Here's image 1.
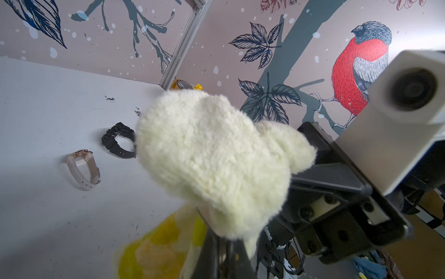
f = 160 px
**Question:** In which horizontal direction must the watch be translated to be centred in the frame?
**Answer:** right

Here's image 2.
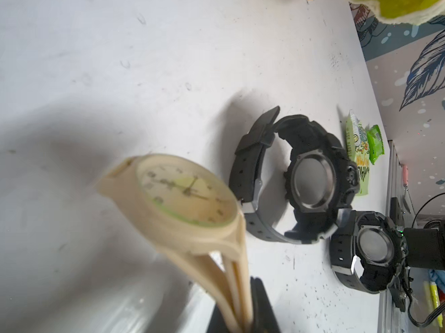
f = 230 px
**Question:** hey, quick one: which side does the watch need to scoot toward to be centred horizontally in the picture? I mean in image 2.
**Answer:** left

